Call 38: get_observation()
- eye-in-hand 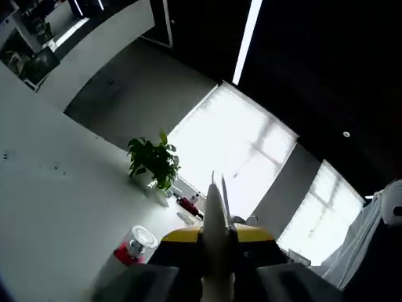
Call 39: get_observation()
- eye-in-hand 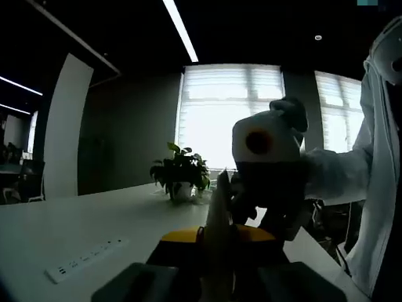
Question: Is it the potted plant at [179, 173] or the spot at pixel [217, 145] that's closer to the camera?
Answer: the potted plant at [179, 173]

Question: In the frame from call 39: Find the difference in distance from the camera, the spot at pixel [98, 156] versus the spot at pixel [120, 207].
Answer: 209 centimetres

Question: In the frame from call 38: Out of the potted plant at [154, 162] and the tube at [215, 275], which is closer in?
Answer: the tube

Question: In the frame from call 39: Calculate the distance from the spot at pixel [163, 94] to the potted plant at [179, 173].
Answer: 214 centimetres

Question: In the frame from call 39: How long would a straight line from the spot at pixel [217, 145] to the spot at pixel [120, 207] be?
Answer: 197 centimetres

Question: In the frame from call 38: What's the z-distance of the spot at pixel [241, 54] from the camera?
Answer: 187 centimetres

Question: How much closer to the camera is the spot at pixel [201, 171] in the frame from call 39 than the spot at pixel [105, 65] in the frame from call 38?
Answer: 189 centimetres

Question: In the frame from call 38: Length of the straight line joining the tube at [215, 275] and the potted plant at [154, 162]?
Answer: 93 centimetres

